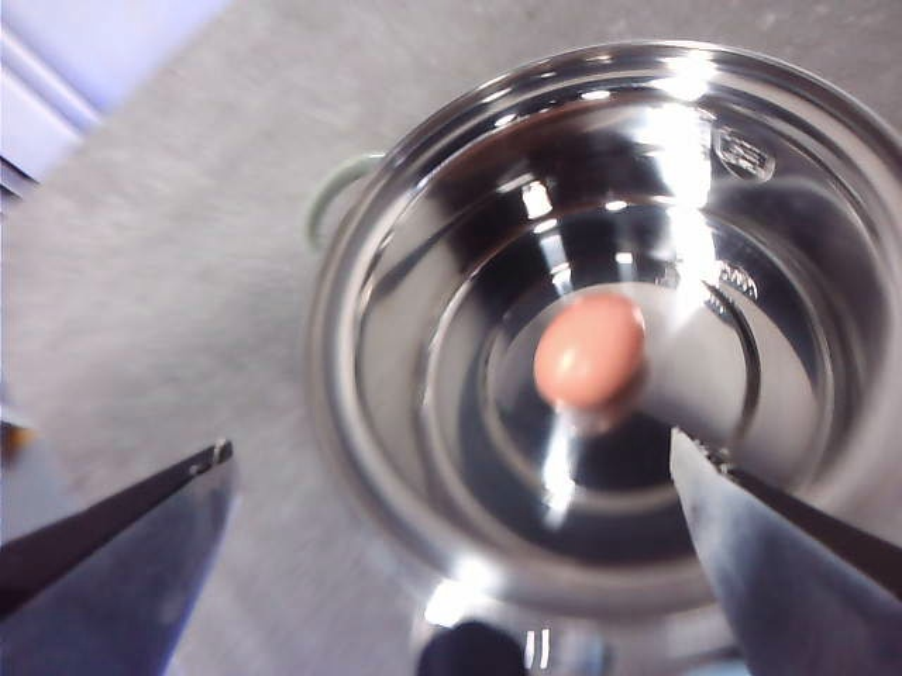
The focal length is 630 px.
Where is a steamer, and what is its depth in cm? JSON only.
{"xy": [410, 324], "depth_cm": 30.2}
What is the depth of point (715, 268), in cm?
30.4
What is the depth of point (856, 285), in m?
0.226
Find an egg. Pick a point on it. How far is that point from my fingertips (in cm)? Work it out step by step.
Where the fingertips would meet: at (461, 458), depth ≈ 13.4 cm
Egg: at (591, 354), depth ≈ 27.4 cm
Forward = object depth - fingertip depth = 27.4 - 13.4 = 14.0 cm
Right of the fingertips ≈ 5.6 cm
Down from the fingertips ≈ -1.8 cm
Distance = √(forward² + right² + down²) = √(14.0² + 5.6² + (-1.8)²) = 15.2 cm
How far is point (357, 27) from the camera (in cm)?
57.4
